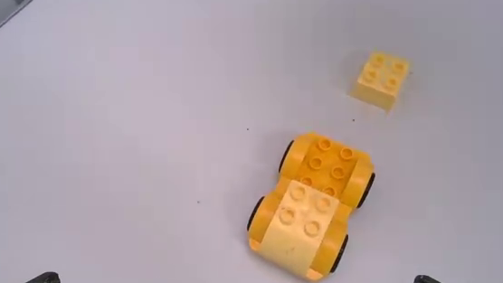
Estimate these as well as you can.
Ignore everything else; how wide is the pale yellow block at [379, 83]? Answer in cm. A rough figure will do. 3 centimetres
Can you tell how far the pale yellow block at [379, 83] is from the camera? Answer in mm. 270 millimetres
